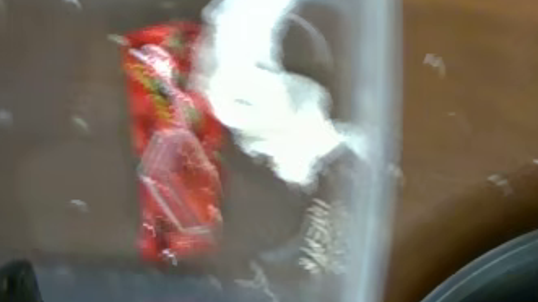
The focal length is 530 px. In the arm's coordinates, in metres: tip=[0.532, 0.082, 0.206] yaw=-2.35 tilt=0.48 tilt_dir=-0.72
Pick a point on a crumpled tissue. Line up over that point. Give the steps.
Crumpled tissue: at (269, 83)
Going straight down, the gripper lands at: (308, 168)
Offset right in the picture ≈ -0.022 m
Offset up in the picture ≈ 0.047 m
Picture right, in the arm's axes = (cos(yaw), sin(yaw)) = (cos(-2.35), sin(-2.35)) = (-0.703, -0.711)
Picture up, in the arm's axes = (-sin(yaw), cos(yaw)) = (0.711, -0.703)
Move = offset right × picture right + offset up × picture up = -0.022 × (-0.703, -0.711) + 0.047 × (0.711, -0.703) = (0.049, -0.017) m
Goal = tip + move = (0.532, 0.082) + (0.049, -0.017) = (0.581, 0.065) m
Distance to move = √(0.049² + (-0.017)²) = 0.052 m
Lined up to begin with (within 0.02 m)? 0.052 ≥ 0.02, so no
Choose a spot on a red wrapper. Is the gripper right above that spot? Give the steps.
Red wrapper: at (173, 155)
Going straight down, the gripper lands at: (308, 168)
Offset right in the picture ≈ -0.078 m
Offset up in the picture ≈ 0.006 m
Picture right, in the arm's axes = (cos(yaw), sin(yaw)) = (cos(-2.35), sin(-2.35)) = (-0.703, -0.711)
Picture up, in the arm's axes = (-sin(yaw), cos(yaw)) = (0.711, -0.703)
Move = offset right × picture right + offset up × picture up = -0.078 × (-0.703, -0.711) + 0.006 × (0.711, -0.703) = (0.059, 0.051) m
Goal = tip + move = (0.532, 0.082) + (0.059, 0.051) = (0.591, 0.133) m
Distance to move = √(0.059² + 0.051²) = 0.078 m
Lined up (within 0.02 m)? 0.078 ≥ 0.02, so no
